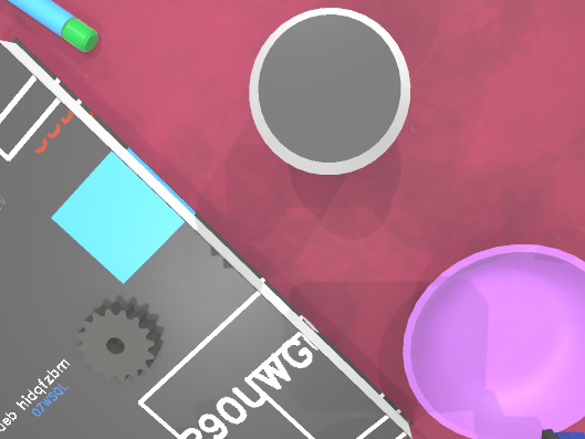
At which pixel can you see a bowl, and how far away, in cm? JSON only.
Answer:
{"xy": [514, 343], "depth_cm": 20.6}

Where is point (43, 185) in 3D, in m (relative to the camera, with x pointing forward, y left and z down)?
(0.192, 0.096, -0.013)

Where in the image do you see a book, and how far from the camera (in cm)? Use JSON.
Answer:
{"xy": [142, 244], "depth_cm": 19.4}

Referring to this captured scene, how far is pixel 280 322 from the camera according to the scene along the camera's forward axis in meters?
0.197

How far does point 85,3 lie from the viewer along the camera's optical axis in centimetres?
19.2

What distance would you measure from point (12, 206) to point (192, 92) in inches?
3.27

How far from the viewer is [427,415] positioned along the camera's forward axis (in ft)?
0.725

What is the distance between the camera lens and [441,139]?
193 mm

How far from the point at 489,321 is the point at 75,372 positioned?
0.177m

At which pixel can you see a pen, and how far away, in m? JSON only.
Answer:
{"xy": [34, 4], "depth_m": 0.185}

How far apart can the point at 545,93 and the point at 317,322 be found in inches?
5.14

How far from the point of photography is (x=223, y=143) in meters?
0.200

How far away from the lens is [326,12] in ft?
0.403

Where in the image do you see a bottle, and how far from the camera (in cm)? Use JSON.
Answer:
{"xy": [330, 91], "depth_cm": 10.3}

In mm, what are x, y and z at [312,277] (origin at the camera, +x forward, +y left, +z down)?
(210, -9, 25)

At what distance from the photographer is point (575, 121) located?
18.8 cm

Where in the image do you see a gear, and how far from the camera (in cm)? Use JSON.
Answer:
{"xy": [115, 353], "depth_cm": 19.8}

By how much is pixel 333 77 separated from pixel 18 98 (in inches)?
5.44

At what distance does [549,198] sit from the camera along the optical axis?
195 millimetres
